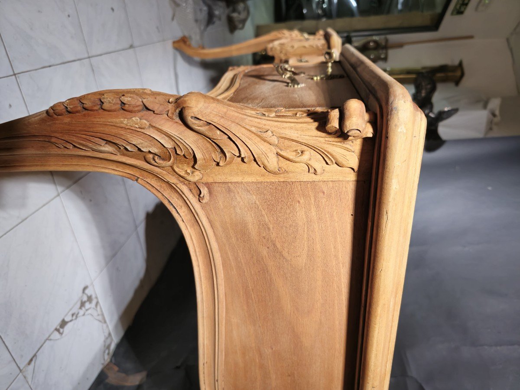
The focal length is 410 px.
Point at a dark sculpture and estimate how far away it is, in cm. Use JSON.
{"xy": [427, 108], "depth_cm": 246.2}
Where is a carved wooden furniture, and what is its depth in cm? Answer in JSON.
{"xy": [273, 46], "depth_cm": 170.4}
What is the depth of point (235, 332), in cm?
99.6
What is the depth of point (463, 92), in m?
2.689
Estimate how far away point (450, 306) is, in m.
1.367
